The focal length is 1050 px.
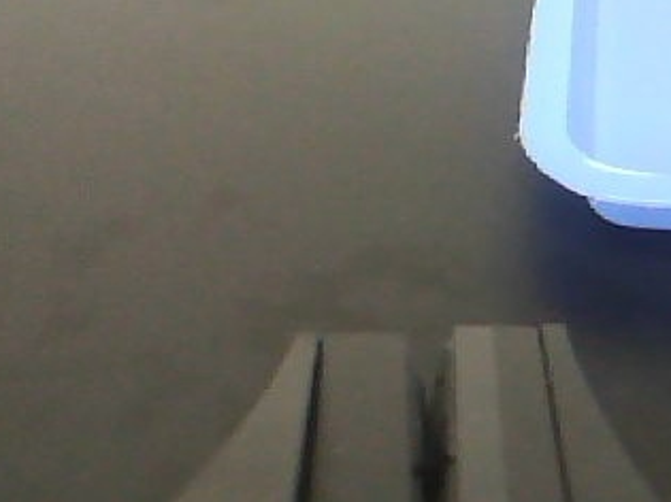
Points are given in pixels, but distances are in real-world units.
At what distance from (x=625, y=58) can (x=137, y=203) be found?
18.7cm

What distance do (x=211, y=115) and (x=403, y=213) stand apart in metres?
0.093

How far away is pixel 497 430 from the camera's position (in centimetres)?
9.7

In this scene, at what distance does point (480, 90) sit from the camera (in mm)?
385

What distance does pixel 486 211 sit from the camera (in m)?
0.335

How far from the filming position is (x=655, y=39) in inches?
15.57

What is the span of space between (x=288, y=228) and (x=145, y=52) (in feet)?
0.432

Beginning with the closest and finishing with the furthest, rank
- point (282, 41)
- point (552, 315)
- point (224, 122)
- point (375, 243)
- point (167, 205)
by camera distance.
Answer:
1. point (552, 315)
2. point (375, 243)
3. point (167, 205)
4. point (224, 122)
5. point (282, 41)

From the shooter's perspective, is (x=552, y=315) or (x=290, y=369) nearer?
(x=290, y=369)

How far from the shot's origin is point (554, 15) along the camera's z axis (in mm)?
365

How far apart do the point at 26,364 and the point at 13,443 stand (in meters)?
0.027

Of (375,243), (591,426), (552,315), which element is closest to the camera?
(591,426)

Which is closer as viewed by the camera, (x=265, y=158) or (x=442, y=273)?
(x=442, y=273)

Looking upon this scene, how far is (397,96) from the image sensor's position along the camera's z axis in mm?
388

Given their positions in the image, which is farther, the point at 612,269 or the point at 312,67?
the point at 312,67

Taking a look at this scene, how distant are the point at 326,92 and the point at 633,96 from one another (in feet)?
0.375

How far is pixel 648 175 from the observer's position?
291 mm

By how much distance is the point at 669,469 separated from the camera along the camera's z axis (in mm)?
260

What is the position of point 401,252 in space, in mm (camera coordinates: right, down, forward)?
(20, 0, 326)

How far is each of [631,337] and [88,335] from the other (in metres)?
0.155

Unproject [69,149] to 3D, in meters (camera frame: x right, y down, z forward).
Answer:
(-0.095, -0.037, 0.385)

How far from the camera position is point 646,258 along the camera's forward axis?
311mm

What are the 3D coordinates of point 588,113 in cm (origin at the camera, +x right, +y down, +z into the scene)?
(9.0, -4.8, 36.3)
